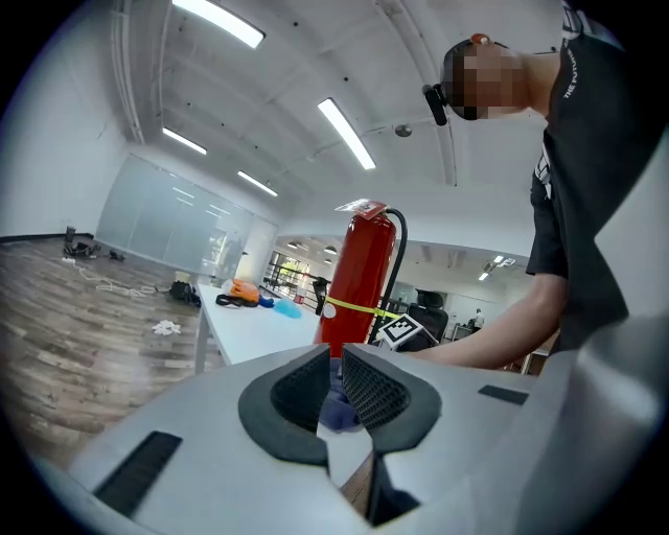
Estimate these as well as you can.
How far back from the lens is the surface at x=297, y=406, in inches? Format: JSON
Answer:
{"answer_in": 2.7}
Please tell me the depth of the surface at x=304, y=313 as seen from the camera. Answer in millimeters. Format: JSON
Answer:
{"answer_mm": 886}
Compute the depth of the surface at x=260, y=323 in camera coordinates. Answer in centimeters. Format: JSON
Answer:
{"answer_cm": 53.1}
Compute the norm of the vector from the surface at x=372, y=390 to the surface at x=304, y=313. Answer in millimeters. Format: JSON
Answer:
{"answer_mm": 862}
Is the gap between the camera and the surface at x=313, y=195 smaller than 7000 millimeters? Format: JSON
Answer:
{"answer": true}
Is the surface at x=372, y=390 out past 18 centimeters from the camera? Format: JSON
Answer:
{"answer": false}
